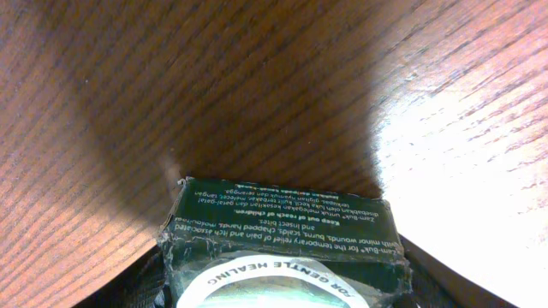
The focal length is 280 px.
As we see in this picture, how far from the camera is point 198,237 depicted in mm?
64

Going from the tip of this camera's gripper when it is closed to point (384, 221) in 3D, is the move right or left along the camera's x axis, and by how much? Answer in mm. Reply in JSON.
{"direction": "right", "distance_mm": 31}

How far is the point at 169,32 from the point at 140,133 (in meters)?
0.030

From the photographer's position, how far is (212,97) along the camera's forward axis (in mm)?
73

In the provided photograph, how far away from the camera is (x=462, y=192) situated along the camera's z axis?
0.281 ft

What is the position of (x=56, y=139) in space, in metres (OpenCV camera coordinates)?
(-0.064, -0.004, 0.082)

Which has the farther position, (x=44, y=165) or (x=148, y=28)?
(x=44, y=165)

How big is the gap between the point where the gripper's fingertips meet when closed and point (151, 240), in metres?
0.045

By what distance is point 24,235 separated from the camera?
103 millimetres

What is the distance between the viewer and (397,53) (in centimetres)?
6.6

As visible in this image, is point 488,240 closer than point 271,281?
No

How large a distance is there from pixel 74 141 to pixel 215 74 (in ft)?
0.159

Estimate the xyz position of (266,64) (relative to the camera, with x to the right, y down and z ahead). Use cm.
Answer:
(-0.1, -2.2, 6.9)

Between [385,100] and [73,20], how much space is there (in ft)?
0.259

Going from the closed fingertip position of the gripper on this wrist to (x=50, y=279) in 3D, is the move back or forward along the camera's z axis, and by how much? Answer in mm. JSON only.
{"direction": "forward", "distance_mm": 22}

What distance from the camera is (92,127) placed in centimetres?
7.9

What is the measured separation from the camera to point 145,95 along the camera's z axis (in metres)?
0.074

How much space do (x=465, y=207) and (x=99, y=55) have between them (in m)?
0.115

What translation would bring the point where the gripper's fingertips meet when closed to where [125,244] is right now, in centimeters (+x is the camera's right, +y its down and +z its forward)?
(-5.5, 0.0, 0.9)

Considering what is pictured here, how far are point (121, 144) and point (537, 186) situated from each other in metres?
0.125

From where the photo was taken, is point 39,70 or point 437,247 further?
point 437,247

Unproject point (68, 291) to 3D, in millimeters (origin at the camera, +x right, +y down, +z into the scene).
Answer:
(-89, 61, 121)

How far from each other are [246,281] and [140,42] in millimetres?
63

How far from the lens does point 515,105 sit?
0.071m

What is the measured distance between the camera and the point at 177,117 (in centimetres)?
7.7
